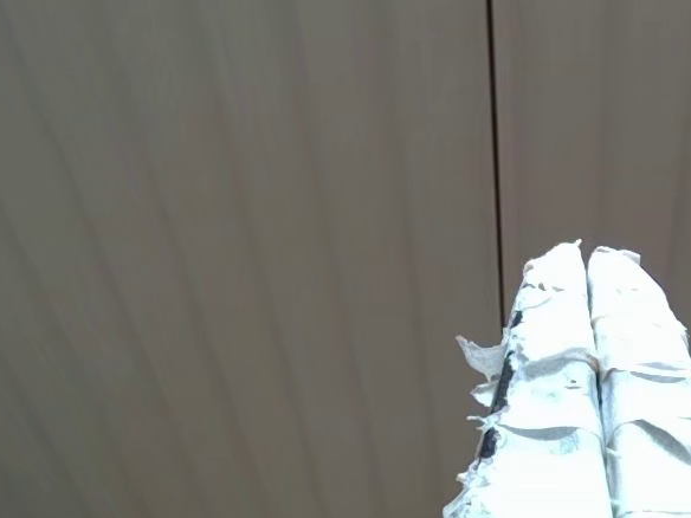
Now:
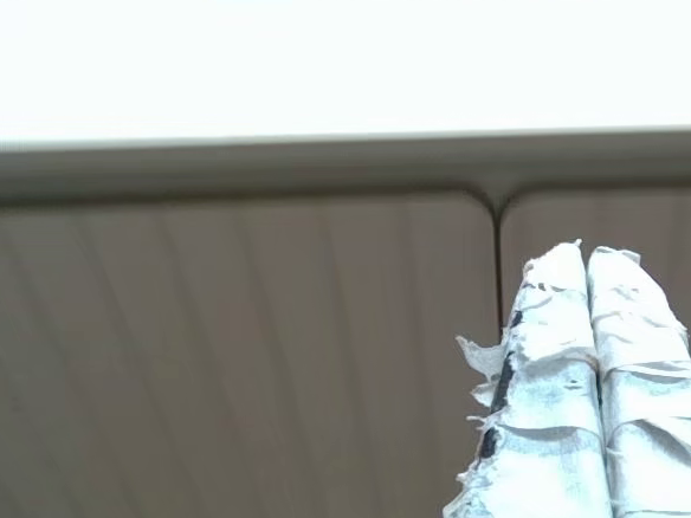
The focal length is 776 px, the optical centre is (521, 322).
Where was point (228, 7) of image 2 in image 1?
out of view
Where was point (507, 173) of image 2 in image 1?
out of view
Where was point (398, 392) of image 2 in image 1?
[353, 69]
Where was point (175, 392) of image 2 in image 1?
[59, 67]
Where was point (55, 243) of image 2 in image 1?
out of view
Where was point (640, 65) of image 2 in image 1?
out of view
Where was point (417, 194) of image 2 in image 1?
out of view
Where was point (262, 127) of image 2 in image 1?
out of view
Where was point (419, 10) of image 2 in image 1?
out of view
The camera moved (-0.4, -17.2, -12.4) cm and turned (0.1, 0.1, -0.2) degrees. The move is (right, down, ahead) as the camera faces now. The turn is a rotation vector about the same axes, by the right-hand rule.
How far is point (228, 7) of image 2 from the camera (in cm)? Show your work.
In image 1: out of view, so can't triangulate
Depth ≈ 60.4 cm
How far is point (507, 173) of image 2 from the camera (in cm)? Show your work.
In image 1: out of view, so can't triangulate
Depth ≈ 43.2 cm
